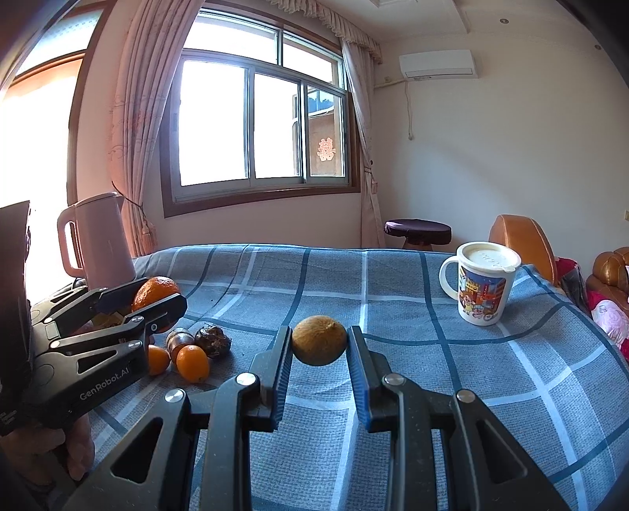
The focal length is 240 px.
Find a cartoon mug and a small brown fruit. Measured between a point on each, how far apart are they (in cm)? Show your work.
Cartoon mug: at (482, 283), depth ≈ 25.5 cm
Small brown fruit: at (319, 340), depth ≈ 10.7 cm
Offset across the image ≈ 21.0 cm
Depth offset = 25.5 - 10.7 = 14.8 cm
Straight-line distance = sqrt(offset across the image^2 + depth offset^2) = sqrt(21.0^2 + 14.8^2) = 25.7 cm
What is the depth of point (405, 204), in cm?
236.3
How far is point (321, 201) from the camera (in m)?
1.957
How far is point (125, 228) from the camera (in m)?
0.865
